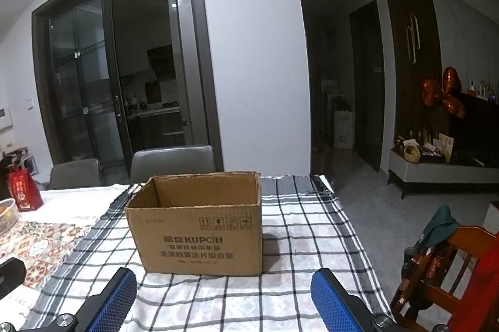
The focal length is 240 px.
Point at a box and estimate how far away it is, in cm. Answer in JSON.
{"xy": [190, 223], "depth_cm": 38.8}
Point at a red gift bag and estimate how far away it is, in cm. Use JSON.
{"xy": [23, 189], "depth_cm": 78.6}
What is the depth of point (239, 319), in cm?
35.1
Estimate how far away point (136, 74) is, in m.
3.483
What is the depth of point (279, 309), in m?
0.357
